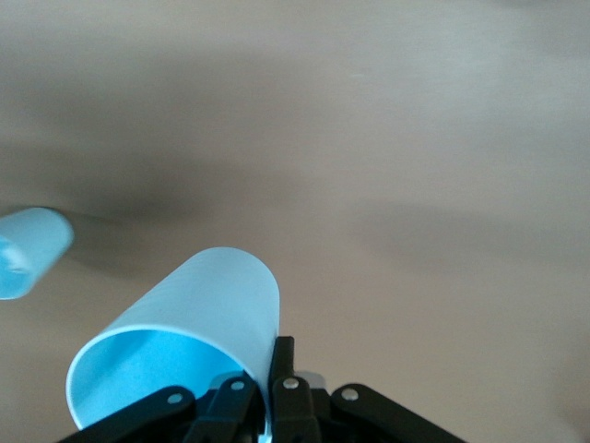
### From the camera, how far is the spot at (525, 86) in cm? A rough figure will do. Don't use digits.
thirty-two centimetres

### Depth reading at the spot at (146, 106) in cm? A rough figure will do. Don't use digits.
thirty-five centimetres

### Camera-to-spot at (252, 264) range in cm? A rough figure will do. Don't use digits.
nineteen centimetres

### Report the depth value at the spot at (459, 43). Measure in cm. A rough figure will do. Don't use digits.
thirty-one centimetres

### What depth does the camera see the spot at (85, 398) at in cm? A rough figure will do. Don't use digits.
fourteen centimetres

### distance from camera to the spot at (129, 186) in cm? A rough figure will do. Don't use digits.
thirty-eight centimetres

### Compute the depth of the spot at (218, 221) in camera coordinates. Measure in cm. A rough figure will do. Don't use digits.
forty centimetres

